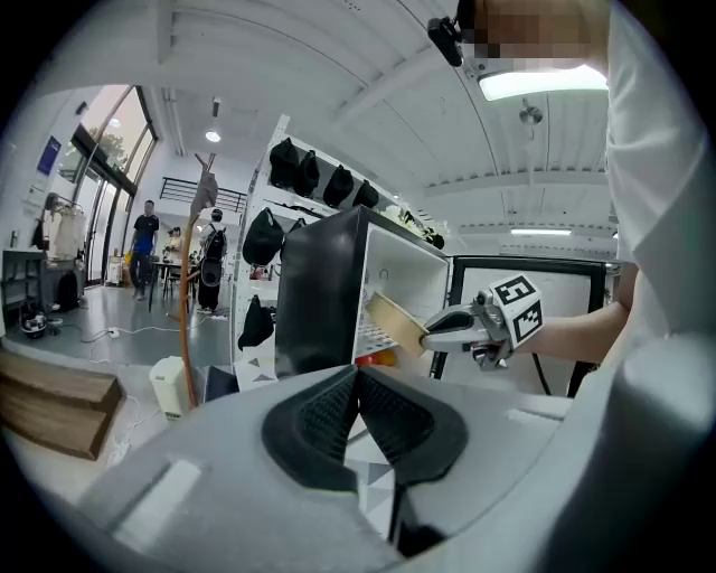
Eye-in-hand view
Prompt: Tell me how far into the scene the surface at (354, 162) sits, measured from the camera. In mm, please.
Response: 1979 mm or so.

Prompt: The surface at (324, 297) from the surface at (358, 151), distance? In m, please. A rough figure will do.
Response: The distance is about 2.35 m.

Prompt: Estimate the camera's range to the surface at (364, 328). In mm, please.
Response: Maybe 525 mm.

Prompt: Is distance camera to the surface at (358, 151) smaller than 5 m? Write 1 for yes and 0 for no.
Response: 1

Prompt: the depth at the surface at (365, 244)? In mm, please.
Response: 255 mm or so.

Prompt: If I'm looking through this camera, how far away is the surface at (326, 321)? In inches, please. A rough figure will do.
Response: Looks like 11 in.

